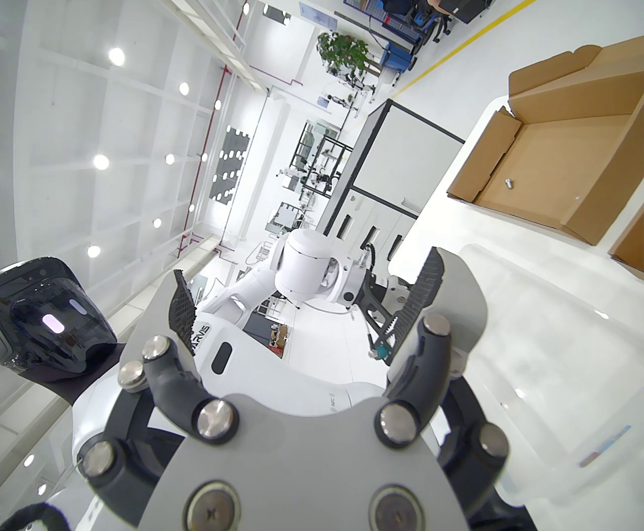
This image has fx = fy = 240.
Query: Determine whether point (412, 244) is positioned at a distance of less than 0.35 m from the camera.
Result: no
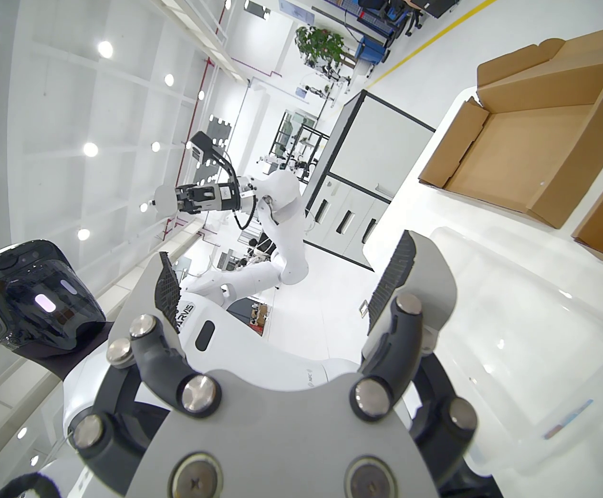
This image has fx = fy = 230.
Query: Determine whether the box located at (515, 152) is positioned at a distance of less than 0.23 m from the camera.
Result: no
